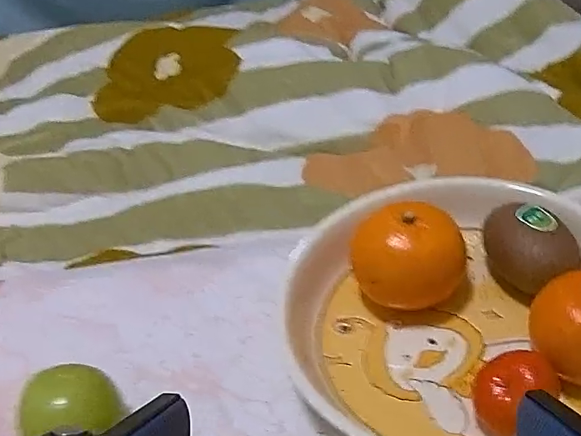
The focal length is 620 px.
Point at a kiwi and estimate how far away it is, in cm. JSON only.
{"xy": [531, 248], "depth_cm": 32.3}
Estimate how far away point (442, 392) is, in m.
0.30
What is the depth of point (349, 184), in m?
0.74
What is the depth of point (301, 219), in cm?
69.6
